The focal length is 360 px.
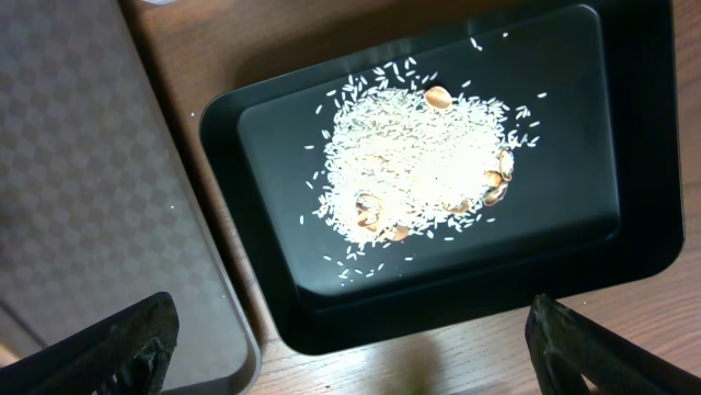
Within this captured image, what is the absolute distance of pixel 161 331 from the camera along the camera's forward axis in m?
0.089

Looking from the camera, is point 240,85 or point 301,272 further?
point 301,272

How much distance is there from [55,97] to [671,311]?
485 millimetres

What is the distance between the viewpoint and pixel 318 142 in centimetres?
24.7

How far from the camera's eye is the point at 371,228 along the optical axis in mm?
263

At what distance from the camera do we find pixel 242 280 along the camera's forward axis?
0.281m

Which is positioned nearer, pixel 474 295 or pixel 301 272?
pixel 474 295

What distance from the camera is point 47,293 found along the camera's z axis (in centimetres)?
28.6

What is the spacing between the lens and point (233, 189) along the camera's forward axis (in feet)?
0.757

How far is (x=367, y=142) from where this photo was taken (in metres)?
0.245

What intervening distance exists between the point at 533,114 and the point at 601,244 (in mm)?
112

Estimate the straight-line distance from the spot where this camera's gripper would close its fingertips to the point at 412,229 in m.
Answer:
0.174

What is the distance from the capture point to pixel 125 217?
0.266 metres

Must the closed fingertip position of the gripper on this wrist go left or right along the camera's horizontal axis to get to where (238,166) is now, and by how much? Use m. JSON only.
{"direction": "left", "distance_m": 0.075}

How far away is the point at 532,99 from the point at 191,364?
33.7 centimetres

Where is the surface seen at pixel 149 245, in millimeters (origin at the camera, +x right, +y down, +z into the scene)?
(-152, 38, 272)

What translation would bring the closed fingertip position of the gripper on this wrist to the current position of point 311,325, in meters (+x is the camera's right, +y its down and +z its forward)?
(-0.027, 0.065, 0.180)

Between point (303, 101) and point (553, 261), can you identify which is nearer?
point (303, 101)

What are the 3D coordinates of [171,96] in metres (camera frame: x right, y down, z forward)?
(-0.122, -0.069, 0.244)

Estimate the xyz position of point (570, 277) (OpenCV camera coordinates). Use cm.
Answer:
(15.5, 5.6, 24.6)

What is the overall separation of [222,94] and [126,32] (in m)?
0.095

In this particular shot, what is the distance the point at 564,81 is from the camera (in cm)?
23.2

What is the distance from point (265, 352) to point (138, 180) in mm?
171

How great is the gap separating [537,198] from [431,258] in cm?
8.7

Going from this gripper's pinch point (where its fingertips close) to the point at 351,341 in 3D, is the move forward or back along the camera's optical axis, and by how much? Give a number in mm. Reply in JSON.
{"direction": "forward", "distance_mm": 155}
